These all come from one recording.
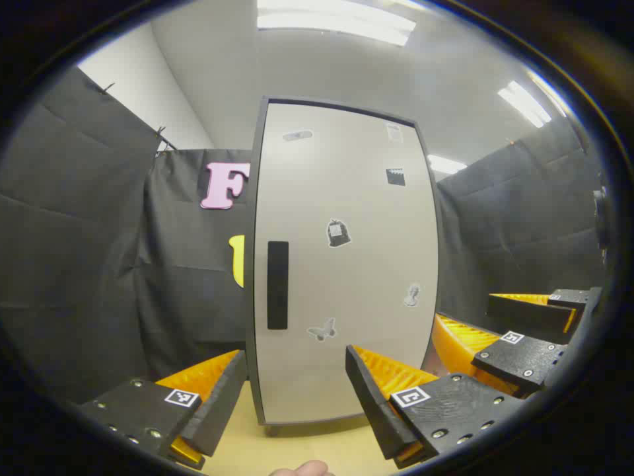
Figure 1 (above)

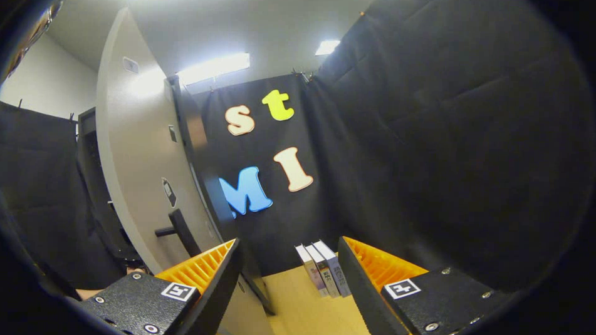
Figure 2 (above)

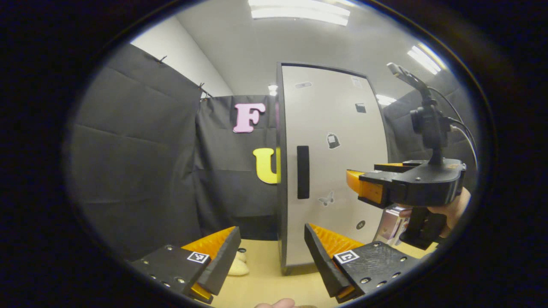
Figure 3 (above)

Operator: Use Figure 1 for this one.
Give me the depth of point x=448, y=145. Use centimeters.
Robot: Its depth is about 218.5 cm.
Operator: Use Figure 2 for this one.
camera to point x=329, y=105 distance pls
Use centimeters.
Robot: The camera is 98.9 cm from point x=329, y=105.
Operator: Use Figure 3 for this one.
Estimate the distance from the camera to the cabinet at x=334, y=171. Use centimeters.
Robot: Its depth is about 43.5 cm.
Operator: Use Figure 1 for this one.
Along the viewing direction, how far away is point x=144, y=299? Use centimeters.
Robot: 77.8 cm or so.
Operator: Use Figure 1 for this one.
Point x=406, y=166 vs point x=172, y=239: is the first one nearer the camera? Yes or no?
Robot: Yes
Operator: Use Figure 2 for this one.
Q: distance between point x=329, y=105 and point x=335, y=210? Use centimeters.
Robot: About 60.3 cm, straight-line.
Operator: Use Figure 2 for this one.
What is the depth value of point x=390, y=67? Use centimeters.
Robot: It's about 54.2 cm away.
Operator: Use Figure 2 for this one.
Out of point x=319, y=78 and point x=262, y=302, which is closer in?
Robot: That would be point x=262, y=302.
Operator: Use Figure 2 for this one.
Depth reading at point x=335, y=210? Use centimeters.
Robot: I'd say 94.4 cm.
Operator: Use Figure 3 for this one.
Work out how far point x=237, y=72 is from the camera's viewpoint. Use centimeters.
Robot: Maybe 219.6 cm.
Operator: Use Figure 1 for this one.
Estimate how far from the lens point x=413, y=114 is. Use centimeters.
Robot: Maybe 182.9 cm.
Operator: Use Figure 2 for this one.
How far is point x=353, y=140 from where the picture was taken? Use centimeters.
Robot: The depth is 88.0 cm.
